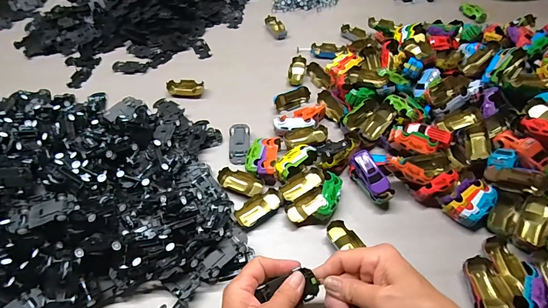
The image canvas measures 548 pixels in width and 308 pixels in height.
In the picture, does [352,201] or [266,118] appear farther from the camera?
[266,118]

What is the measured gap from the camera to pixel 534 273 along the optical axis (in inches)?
14.05

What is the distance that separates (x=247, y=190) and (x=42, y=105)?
0.345 m

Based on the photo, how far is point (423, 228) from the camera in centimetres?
42.7

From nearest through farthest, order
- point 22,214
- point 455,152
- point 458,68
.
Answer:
point 22,214, point 455,152, point 458,68

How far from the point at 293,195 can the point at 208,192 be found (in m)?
0.114

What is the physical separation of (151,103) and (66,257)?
0.283 metres

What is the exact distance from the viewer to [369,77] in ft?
1.837

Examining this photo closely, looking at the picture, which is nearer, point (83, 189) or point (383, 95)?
point (83, 189)

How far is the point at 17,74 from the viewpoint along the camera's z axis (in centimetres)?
60.9

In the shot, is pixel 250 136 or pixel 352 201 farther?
pixel 250 136

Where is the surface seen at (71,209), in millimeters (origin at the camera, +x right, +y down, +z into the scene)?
(-215, 58, 350)

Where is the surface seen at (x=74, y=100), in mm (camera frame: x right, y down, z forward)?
(-338, -90, 556)

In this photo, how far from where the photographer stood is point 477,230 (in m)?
0.421

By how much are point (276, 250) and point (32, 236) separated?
0.266m

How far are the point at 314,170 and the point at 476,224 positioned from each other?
0.685ft

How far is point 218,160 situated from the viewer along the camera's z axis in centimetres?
48.0

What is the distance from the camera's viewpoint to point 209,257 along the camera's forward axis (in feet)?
1.229

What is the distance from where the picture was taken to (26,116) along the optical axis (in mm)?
498

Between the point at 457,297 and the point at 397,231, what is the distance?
0.092 metres

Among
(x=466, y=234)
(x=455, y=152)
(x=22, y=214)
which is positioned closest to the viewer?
(x=22, y=214)

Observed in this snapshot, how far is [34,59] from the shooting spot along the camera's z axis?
0.634 meters

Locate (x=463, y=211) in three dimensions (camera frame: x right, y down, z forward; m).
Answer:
(0.229, 0.069, 0.409)
